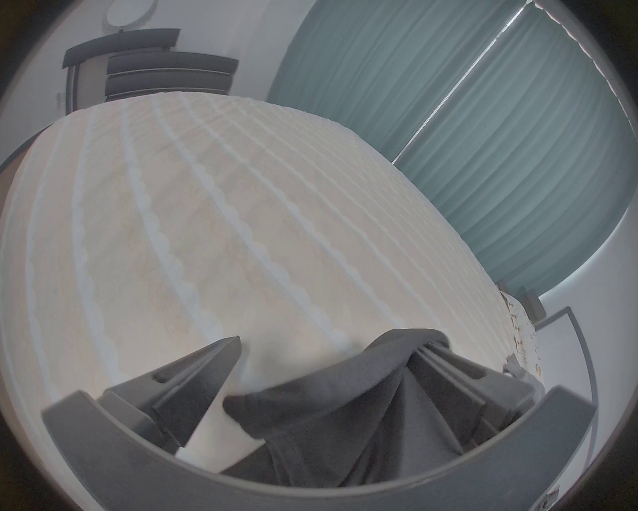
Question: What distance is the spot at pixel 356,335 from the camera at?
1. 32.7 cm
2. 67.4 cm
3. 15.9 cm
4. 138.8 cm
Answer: 3

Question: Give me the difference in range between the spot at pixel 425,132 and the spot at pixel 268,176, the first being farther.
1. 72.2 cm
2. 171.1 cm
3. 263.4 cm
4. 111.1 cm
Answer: 1

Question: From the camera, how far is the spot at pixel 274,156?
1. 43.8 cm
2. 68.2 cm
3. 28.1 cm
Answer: 3

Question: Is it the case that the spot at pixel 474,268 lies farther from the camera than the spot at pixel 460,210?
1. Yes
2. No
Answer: 2

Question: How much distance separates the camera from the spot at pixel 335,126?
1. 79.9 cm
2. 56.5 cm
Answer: 1

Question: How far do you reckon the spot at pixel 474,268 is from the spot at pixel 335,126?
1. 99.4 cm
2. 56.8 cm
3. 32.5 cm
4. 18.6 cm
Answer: 1

